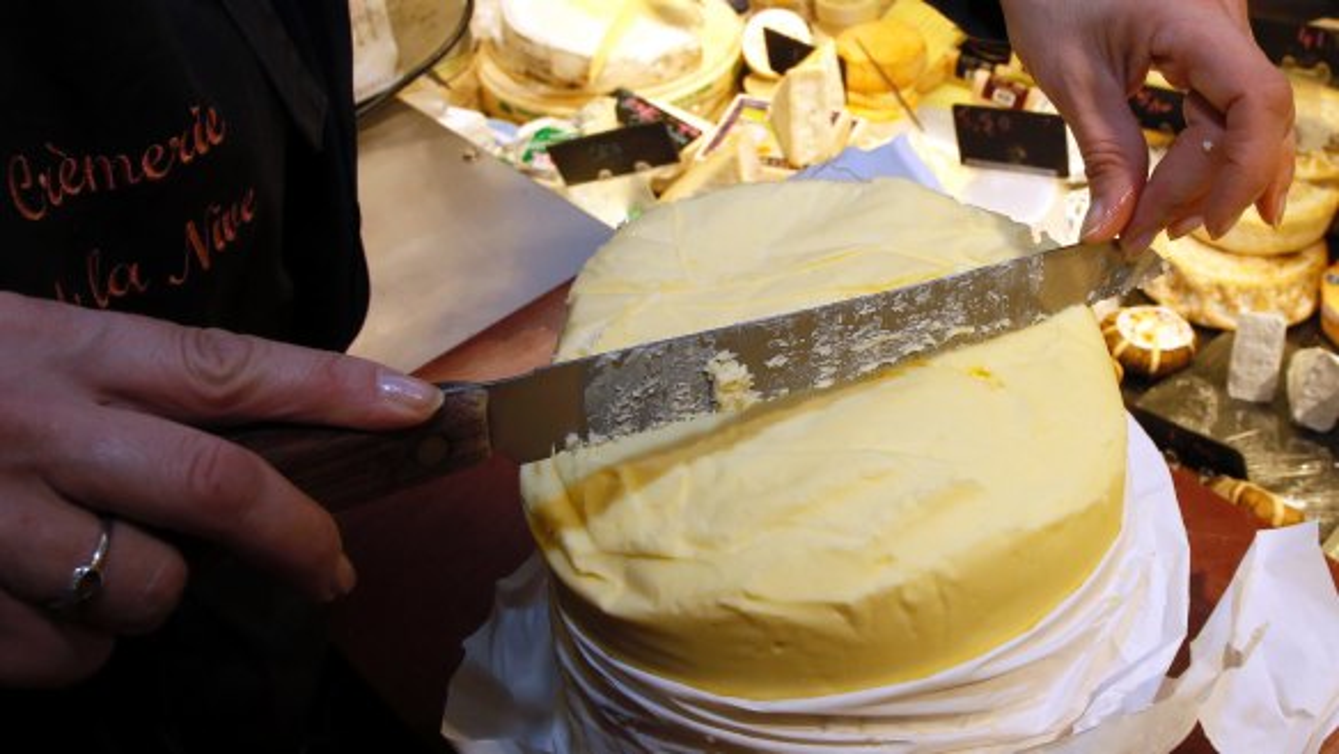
The price tag at 613,152 is how far from the long knife at 688,381?
A) 57.0 centimeters B) 35.7 centimeters C) 22.4 centimeters
A
Estimate the actual length of the price tag at 613,152.
A) 15.4 centimeters B) 3.7 centimeters C) 6.0 centimeters D) 9.6 centimeters
D
Where along the depth axis is the price tag at 613,152, counting from the camera?
A) 200.1 centimeters B) 105.4 centimeters
B
Could you estimate how far the long knife at 688,381 is from the camera?
A) 51.7 centimeters B) 20.8 centimeters C) 32.8 centimeters D) 81.3 centimeters
A
